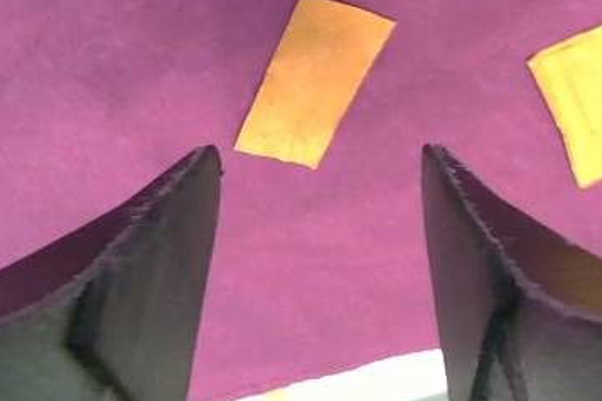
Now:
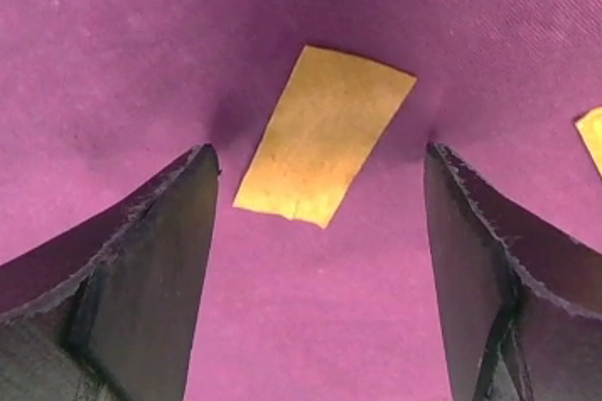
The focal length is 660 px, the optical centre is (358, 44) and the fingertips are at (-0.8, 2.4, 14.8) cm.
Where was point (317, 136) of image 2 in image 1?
[310, 79]
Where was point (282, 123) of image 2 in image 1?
[280, 68]
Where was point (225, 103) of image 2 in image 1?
[231, 51]
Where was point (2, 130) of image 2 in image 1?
[31, 82]
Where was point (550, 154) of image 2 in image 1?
[508, 92]
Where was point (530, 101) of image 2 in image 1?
[490, 43]
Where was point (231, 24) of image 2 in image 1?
out of view
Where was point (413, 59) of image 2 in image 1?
[393, 6]
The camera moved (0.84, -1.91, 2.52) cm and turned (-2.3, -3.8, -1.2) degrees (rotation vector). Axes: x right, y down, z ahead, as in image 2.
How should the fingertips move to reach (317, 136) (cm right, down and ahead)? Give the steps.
Same point in image 1: (310, 79)
Lens distortion: small
With the camera's turn undone = (310, 79) rotated by (2.3, 3.8, 1.2) degrees = (353, 52)
Parallax in y = 52 - 136 = -84 px
Pixels from centre = 52 - 44 = 8 px
Depth = (focal length * move down - pixels from centre * move ahead) / parallax = (660 * (-1.91) - 8 * 2.52) / (-84) = (-1260.6 - 20.16) / (-84) = -1280.76 / (-84) = 15.2 cm
Right of the camera = (x - centre x) * depth / focal length = (317 - 358) * 15.2 / 660 = -0.9 cm
Down from the camera = (y - centre y) * depth / focal length = (136 - 44) * 15.2 / 660 = 2.1 cm
Offset = (right, down, depth) - fingertips = (-0.9, 2.1, 15.2) - (-0.8, 2.4, 14.8) = (-0.1, -0.3, 0.4) cm
Between the fingers? yes
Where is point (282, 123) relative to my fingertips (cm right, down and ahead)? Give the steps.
Same point in image 1: (280, 68)
Lens distortion: small
With the camera's turn undone = (280, 68) rotated by (2.3, 3.8, 1.2) degrees = (324, 40)
Parallax in y = 40 - 123 = -83 px
Pixels from centre = 40 - 44 = -4 px
Depth = (focal length * move down - pixels from centre * move ahead) / parallax = (660 * (-1.91) - (-4) * 2.52) / (-83) = (-1260.6 - (-10.08)) / (-83) = -1250.52 / (-83) = 15.1 cm
Right of the camera = (x - centre x) * depth / focal length = (282 - 358) * 15.1 / 660 = -1.7 cm
Down from the camera = (y - centre y) * depth / focal length = (123 - 44) * 15.1 / 660 = 1.8 cm
Offset = (right, down, depth) - fingertips = (-1.7, 1.8, 15.1) - (-0.8, 2.4, 14.8) = (-0.9, -0.6, 0.3) cm
Between the fingers? maybe
